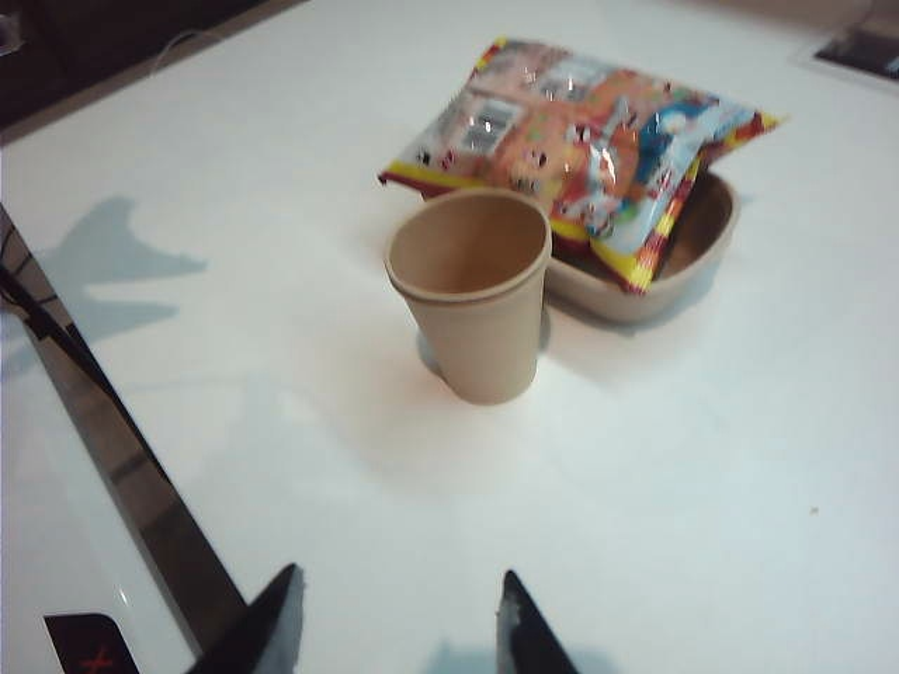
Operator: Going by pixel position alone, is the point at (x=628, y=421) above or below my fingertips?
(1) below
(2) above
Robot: 2
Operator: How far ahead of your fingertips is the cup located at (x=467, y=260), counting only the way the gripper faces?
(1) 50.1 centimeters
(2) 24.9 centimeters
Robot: 2
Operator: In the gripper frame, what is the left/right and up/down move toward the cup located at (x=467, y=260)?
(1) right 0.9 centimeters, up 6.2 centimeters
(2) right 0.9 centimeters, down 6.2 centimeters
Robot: 2
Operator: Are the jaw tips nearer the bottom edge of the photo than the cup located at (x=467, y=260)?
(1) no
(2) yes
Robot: 2
